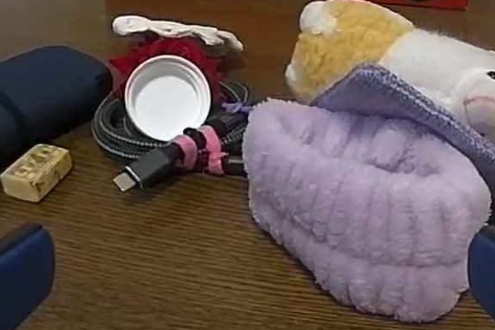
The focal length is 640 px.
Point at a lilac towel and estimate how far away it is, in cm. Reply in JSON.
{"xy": [373, 203], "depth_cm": 20.0}
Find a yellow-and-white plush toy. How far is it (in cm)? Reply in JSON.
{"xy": [473, 83], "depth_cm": 27.1}
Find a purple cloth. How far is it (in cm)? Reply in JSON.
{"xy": [368, 91], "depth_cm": 22.2}
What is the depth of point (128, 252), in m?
0.250
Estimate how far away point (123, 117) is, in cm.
33.7
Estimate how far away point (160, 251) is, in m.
0.251
